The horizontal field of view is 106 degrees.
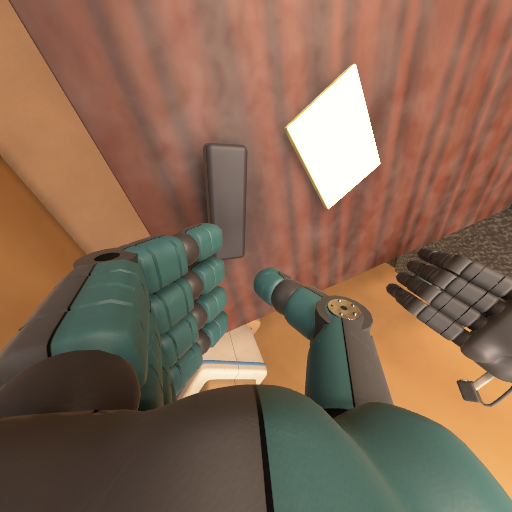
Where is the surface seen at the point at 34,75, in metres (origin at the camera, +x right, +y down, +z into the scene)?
(-0.709, -0.577, 0.614)

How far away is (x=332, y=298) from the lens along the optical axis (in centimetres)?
12.5

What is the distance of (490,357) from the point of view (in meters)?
0.250

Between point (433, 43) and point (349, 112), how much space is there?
0.136 metres

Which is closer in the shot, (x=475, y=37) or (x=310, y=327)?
(x=310, y=327)

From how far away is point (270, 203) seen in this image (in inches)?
10.51

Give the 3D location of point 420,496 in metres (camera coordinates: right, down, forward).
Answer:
(0.026, 0.039, 0.031)

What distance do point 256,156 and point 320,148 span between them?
0.083m

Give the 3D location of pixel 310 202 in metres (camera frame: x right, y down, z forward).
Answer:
(0.082, -0.080, 0.287)

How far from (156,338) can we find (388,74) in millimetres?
365

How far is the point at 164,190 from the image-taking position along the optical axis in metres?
0.217

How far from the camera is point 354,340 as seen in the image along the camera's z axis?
9.3 centimetres

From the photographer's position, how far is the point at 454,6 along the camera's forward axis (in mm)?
223

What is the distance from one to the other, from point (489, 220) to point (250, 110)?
28.39 inches

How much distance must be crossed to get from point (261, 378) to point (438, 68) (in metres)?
0.815

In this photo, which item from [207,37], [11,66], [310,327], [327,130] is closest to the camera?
[310,327]

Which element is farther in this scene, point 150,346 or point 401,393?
point 401,393

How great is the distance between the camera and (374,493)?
22 millimetres

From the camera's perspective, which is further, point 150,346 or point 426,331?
point 426,331

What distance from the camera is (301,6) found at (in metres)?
0.181

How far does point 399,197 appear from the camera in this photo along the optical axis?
1.122 ft

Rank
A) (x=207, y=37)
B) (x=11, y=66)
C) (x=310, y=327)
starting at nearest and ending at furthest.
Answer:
(x=310, y=327) < (x=207, y=37) < (x=11, y=66)

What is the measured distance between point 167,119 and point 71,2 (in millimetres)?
85
